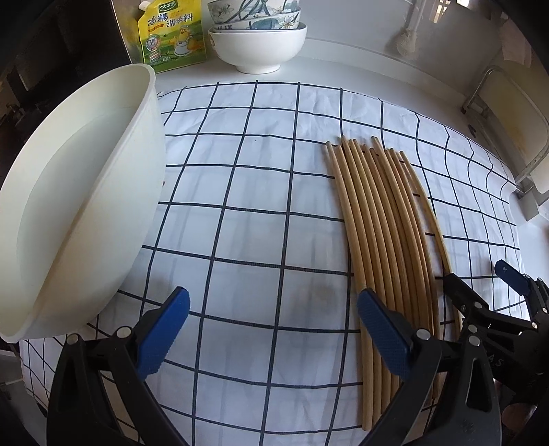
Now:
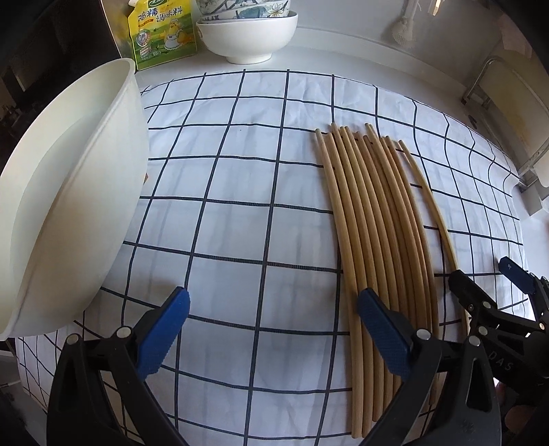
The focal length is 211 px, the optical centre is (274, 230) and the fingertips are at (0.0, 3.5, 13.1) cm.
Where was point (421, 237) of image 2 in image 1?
[422, 243]
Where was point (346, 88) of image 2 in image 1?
[353, 101]
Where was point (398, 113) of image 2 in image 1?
[402, 126]
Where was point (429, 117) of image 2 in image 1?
[430, 129]
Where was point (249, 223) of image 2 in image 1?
[268, 229]
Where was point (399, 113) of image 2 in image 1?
[403, 125]
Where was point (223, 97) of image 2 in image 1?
[237, 107]
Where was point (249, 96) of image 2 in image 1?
[262, 107]
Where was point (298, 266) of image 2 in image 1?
[313, 269]
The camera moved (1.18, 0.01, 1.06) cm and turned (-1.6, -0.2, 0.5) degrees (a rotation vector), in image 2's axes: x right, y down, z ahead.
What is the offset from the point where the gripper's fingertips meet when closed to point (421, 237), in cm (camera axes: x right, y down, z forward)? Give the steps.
In image 1: (422, 243)
Lens distortion: too large to triangulate
Depth by eye ~ 13.0 cm
Right of the camera ~ 11.1 cm
Down from the camera ~ 0.5 cm
From the fingertips = (right, down, depth) - fingertips = (11.1, 0.5, 13.0) - (0.0, 3.5, 13.1) = (11.1, -3.0, -0.1) cm
Is that point where the fingertips would close? no
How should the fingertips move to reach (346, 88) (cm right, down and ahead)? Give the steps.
In image 1: (353, 101)
Lens distortion: too large to triangulate
Depth by eye ~ 17.1 cm
Right of the camera ~ 7.4 cm
Down from the camera ~ -14.5 cm
From the fingertips = (right, down, depth) - fingertips = (7.4, -14.5, 17.1) - (0.0, 3.5, 13.1) = (7.4, -18.0, 4.0) cm
Is that point where the fingertips would close? no
